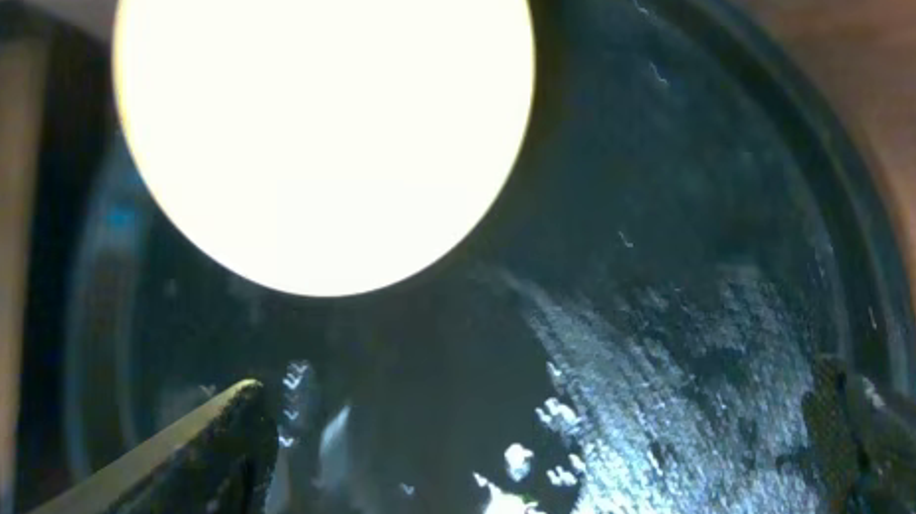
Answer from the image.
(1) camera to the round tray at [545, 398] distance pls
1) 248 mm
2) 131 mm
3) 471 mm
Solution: 1
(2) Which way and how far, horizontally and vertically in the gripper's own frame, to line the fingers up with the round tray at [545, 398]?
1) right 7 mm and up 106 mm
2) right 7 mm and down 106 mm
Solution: 2
